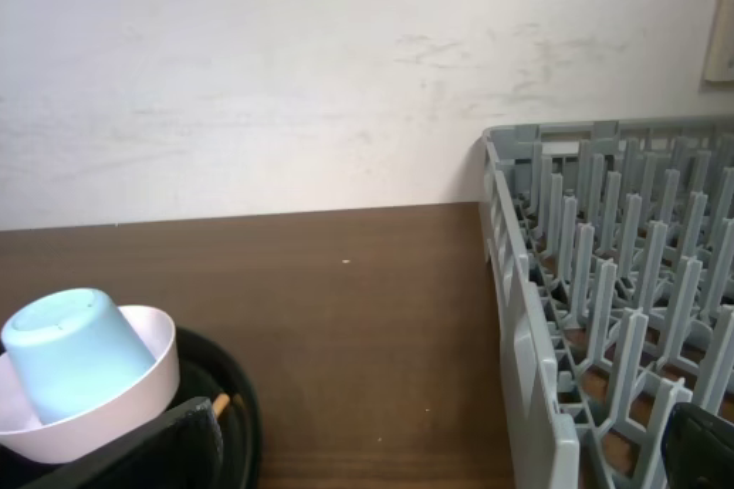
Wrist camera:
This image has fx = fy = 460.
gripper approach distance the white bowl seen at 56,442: 11.9cm
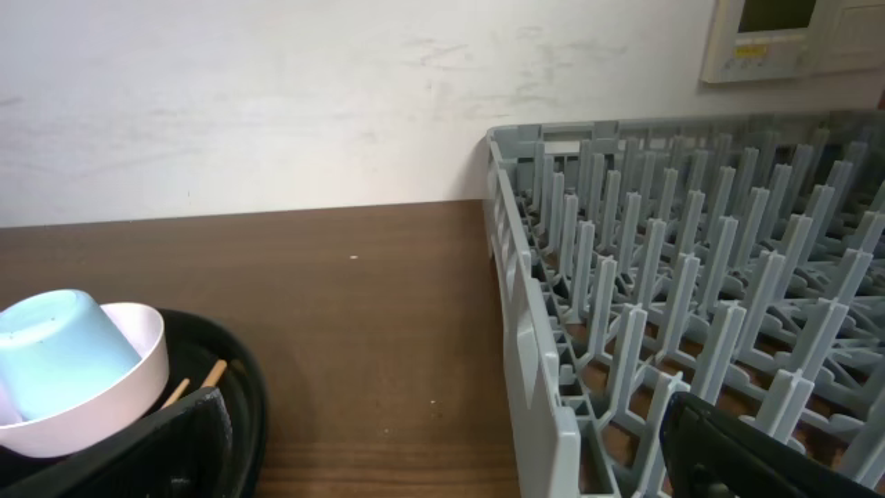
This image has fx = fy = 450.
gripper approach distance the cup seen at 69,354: 15.5cm
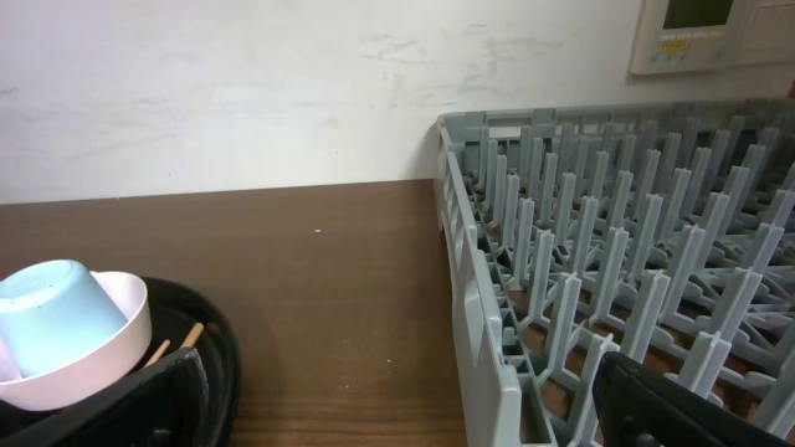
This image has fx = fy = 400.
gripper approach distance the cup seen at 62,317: 15.7cm
